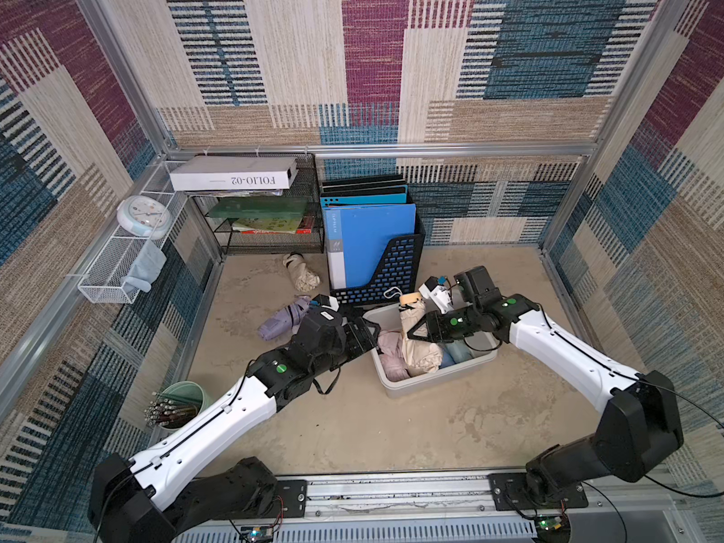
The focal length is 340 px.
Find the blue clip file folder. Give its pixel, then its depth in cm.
(358, 237), 91.7 cm
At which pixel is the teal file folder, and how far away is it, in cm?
(397, 194), 95.6 cm
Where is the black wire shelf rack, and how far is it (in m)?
(290, 220), 1.040 m
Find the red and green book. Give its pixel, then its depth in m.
(304, 225), 1.034 m
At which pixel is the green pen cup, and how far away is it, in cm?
(183, 392), 78.3 cm
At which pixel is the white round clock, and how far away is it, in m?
(147, 217), 0.766 m
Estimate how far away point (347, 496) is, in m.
0.766
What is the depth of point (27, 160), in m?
0.576
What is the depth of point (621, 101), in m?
0.854
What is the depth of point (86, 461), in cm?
68.7
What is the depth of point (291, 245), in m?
1.241
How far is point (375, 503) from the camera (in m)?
0.749
